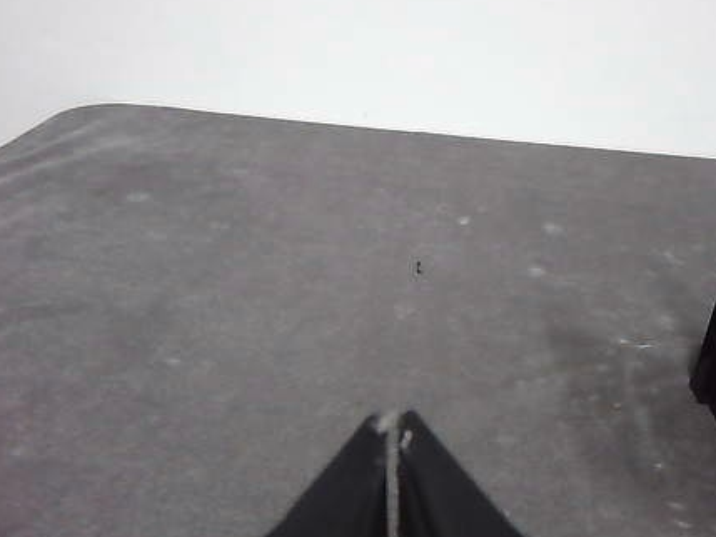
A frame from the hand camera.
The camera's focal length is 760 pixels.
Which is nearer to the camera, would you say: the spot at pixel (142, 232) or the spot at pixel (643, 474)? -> the spot at pixel (643, 474)
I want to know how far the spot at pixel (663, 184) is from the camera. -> 25.4 in
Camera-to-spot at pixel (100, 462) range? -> 12.7 in
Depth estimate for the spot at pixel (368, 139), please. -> 28.4 in
